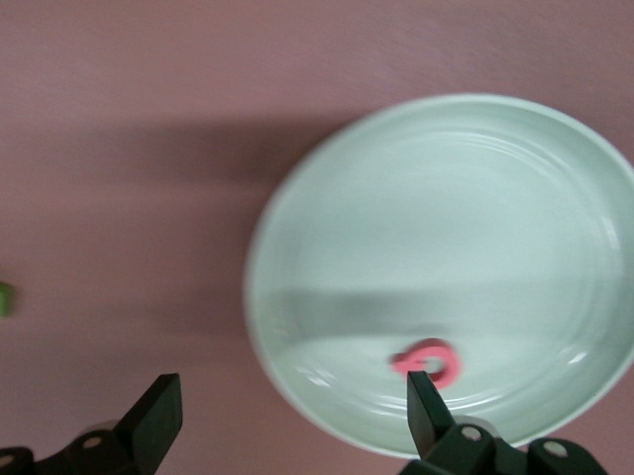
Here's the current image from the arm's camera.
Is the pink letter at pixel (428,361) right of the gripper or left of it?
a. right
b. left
a. right
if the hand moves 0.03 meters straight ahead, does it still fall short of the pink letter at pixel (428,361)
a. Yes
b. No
a. Yes
